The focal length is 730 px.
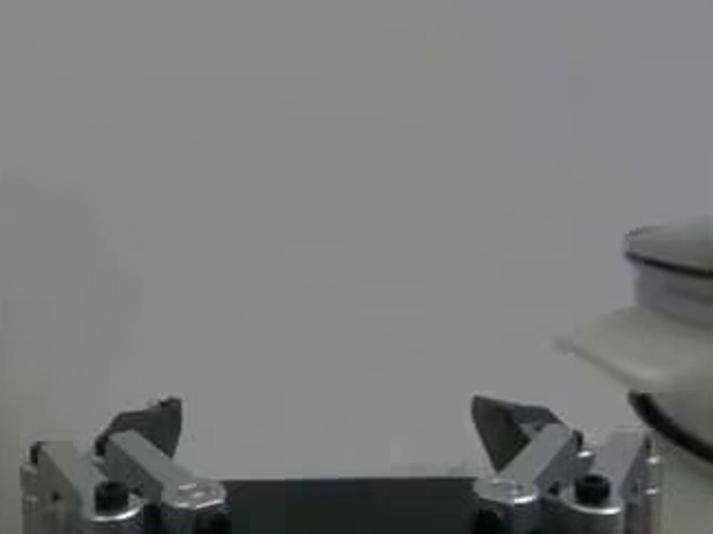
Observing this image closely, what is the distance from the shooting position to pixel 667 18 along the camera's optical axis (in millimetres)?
617

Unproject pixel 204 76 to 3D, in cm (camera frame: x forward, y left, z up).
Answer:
(60.1, 13.0, 16.2)

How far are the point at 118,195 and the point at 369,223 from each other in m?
0.22

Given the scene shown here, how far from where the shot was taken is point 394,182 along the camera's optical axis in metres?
0.62

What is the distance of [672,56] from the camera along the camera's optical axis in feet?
2.04

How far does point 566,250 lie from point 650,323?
1.090 ft

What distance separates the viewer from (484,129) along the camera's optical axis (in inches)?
24.46

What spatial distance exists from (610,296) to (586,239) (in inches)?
2.16

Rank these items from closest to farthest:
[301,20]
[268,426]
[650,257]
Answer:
[650,257] < [301,20] < [268,426]

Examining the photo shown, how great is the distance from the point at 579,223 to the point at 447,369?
0.17 meters

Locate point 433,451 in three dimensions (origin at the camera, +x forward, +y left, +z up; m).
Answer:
(0.658, -0.066, -0.163)

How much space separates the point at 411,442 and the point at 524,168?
0.26m

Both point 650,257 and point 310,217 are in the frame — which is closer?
point 650,257

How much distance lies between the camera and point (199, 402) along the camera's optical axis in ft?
2.10

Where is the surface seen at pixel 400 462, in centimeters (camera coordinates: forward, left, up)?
(65.8, -3.7, -17.3)

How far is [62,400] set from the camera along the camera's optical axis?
632mm

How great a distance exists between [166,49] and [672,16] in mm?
423

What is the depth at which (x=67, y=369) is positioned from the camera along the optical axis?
62.9cm

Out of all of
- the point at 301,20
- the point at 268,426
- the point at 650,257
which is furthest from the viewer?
the point at 268,426

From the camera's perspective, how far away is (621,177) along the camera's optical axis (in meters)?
0.63

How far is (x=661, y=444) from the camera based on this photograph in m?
0.34

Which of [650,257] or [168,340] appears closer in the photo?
[650,257]
